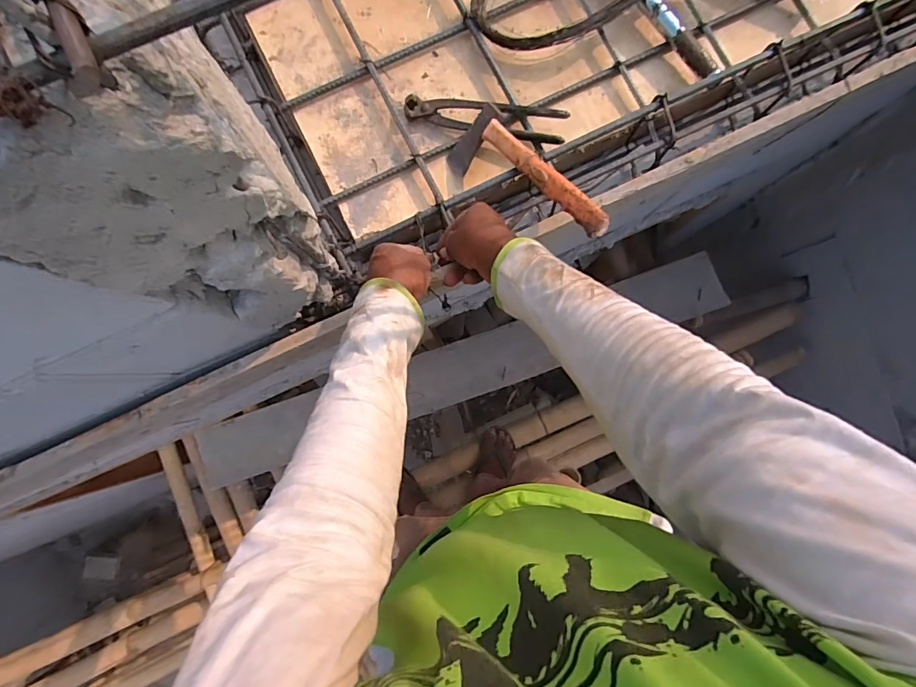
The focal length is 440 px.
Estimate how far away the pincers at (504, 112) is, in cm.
61.5
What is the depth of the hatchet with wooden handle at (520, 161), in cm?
54.0
